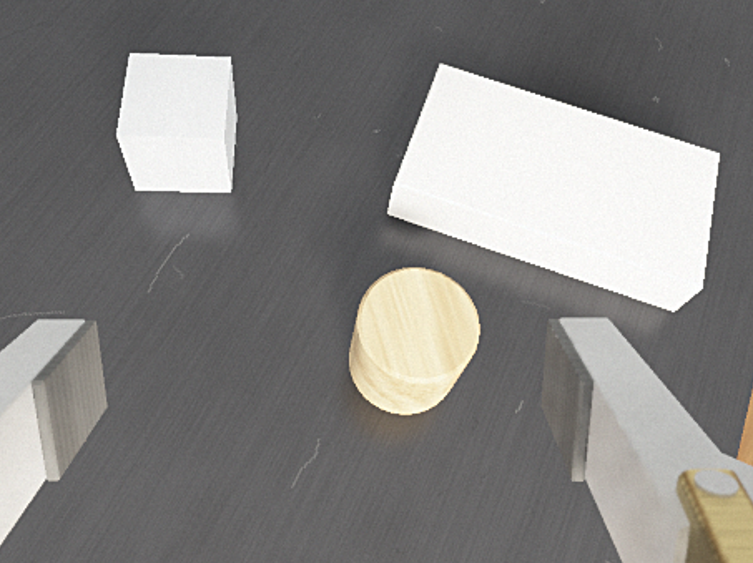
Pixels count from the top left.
What is the depth value of the cylinder? 9.1 inches.
How far ahead along the tool axis is the box located at (x=559, y=188) from the TCP? Roughly 5.9 inches.
Lateral shift needed to align the end effector with the cube located at (x=178, y=123)? Roughly 2.3 inches left.
How far is the cube located at (x=178, y=123) in front of your fingers, counting only the direction they point? 5.4 inches.
Please check if the fingers are aligned to the cylinder within 1.1 inches. Return a boolean. false
Relative to the hand, does the box located at (x=559, y=188) fall on the left or right? The answer is right.
which way in the cam pic up or down so the jaws face the cube located at (x=178, y=123) That's a move up.
